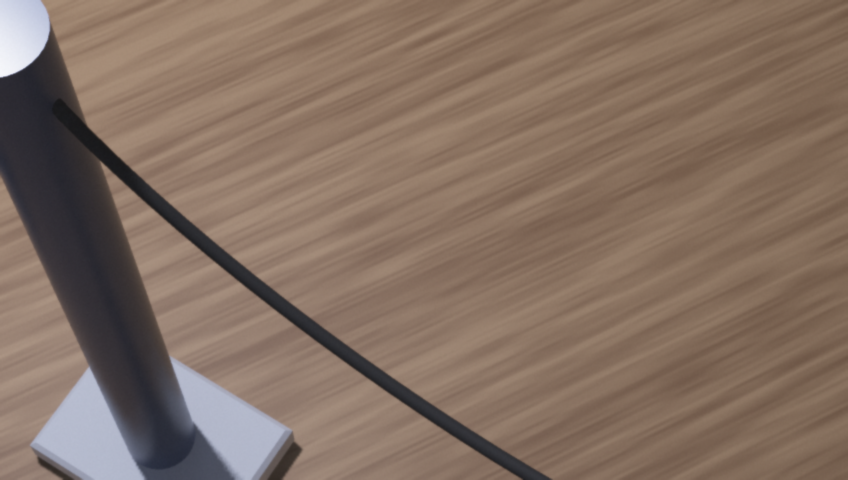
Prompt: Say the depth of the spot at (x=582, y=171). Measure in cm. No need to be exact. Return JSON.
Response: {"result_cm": 81}

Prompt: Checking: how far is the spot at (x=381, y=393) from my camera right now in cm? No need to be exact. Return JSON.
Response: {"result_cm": 77}

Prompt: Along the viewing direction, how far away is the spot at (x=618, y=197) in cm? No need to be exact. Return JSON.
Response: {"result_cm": 80}

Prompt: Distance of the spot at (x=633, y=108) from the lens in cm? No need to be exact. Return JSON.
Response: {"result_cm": 82}

